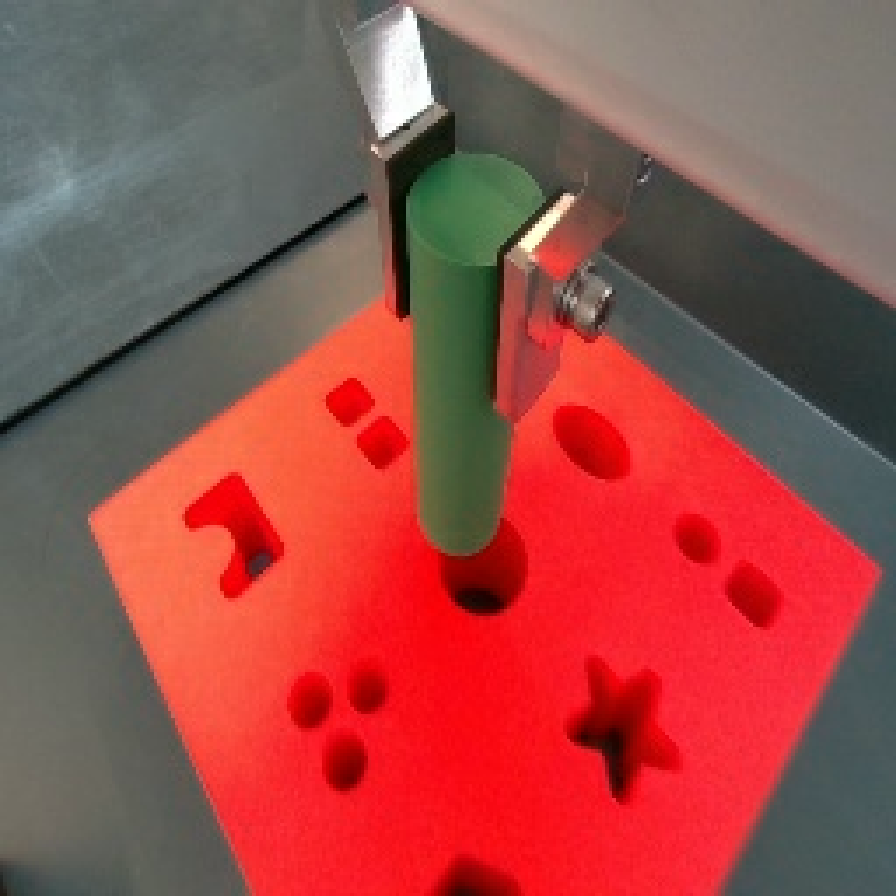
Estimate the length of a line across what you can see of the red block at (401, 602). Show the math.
Real size ~ 28.0 cm
Edges: (124, 602), (866, 602)
Apparent size = 866 - 124 = 742 px
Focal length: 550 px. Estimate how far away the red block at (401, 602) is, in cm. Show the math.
Distance from the camera = focal length * real size / apparent size = 550 * 28.0 / 742 = 20.8 cm
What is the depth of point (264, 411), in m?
0.25
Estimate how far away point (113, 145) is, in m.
0.34
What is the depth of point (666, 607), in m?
0.20
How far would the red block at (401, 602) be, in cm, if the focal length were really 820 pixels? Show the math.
Distance from the camera = focal length * real size / apparent size = 820 * 28.0 / 742 = 30.9 cm
